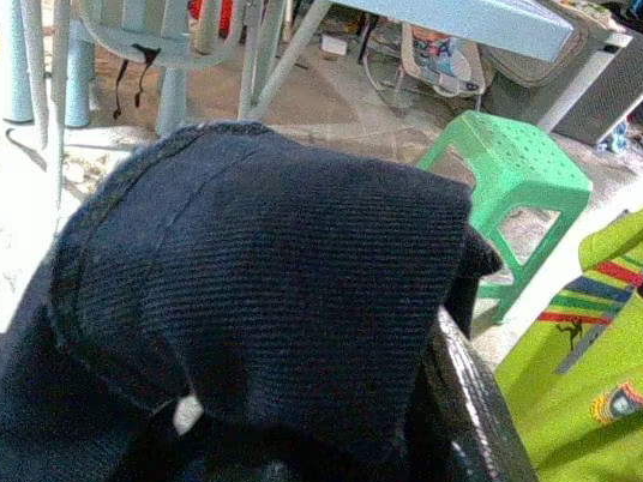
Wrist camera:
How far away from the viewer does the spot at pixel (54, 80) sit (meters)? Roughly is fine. 0.81 m.
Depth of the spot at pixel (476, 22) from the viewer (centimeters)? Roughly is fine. 48 cm.
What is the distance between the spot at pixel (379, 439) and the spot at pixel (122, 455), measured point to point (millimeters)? 40 mm.
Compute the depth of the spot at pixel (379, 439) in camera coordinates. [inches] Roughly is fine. 2 in.
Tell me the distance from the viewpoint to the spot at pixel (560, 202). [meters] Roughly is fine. 0.98 m.
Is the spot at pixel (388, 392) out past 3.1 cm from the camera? Yes.
